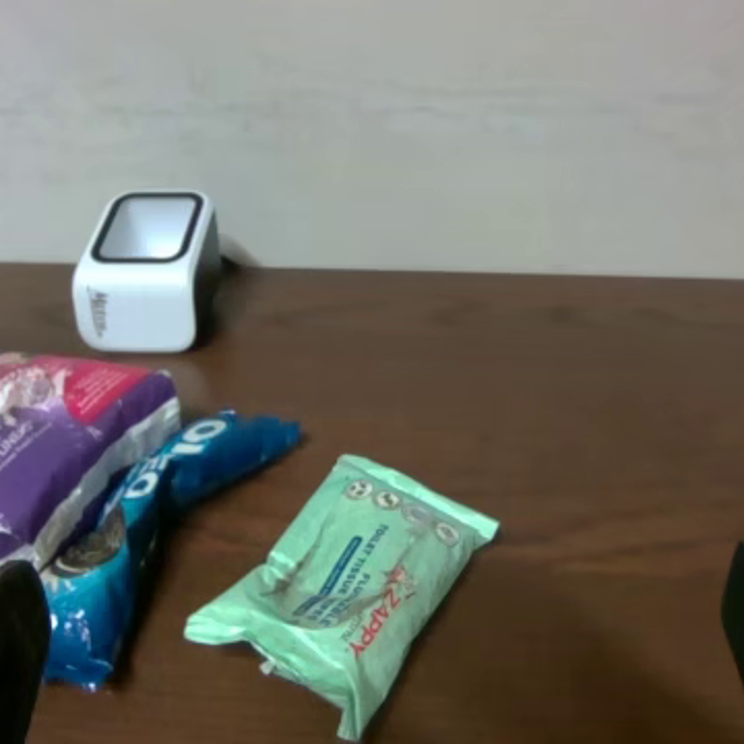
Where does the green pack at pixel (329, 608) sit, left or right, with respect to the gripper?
left
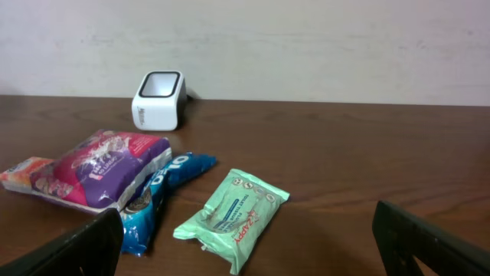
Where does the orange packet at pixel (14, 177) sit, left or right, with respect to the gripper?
left
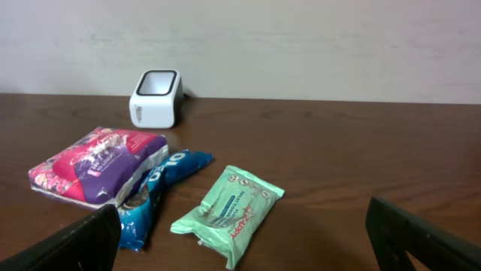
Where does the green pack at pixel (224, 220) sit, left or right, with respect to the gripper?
left
